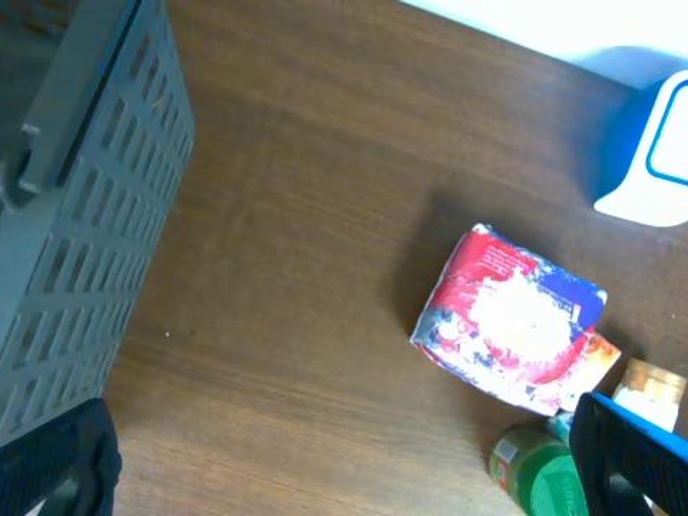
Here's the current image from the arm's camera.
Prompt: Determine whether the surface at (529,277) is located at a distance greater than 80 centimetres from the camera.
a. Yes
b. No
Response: b.

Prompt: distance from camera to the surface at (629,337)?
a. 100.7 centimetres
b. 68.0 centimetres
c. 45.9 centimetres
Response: c.

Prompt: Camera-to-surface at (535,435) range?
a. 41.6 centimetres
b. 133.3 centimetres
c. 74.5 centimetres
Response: a.

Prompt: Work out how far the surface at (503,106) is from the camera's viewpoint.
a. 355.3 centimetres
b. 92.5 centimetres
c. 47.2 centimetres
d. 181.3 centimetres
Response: c.

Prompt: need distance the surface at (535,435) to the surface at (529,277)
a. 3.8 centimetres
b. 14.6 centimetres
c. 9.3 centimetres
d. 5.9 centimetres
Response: b.

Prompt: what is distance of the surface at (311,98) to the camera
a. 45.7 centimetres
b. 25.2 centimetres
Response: a.

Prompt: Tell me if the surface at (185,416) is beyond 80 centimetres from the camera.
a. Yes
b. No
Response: b.

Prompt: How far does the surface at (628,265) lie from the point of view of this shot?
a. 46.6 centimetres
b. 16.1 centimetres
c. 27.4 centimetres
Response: a.

